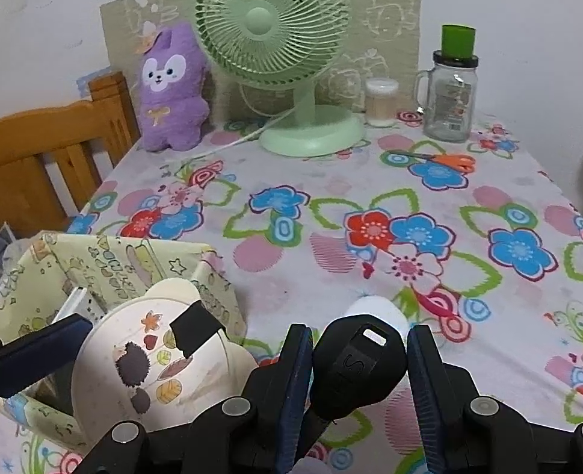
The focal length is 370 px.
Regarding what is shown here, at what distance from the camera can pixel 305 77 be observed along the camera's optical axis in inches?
18.09

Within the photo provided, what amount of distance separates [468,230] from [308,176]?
22.3 cm

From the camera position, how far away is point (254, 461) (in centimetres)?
6.8

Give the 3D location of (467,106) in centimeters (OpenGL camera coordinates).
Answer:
(26.3, 20.3, -49.6)

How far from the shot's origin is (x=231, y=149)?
590 millimetres

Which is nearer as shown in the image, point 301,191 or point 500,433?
point 500,433

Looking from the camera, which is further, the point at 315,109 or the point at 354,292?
the point at 315,109

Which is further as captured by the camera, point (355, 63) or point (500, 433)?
point (355, 63)

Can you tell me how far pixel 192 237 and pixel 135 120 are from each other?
418 millimetres

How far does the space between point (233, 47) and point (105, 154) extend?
46.5cm

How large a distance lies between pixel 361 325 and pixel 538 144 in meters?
0.774

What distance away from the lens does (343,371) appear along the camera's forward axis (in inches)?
4.41

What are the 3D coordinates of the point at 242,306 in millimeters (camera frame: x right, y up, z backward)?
(-46, -63, -335)

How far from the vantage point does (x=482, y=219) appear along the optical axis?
1.262 feet

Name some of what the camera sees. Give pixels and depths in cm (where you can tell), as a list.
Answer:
- small white oval case (377,312)
- floral tablecloth (512,312): 28.2 cm

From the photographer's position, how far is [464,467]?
0.191 ft

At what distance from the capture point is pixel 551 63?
1.779 ft

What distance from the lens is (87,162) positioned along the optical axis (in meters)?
0.730
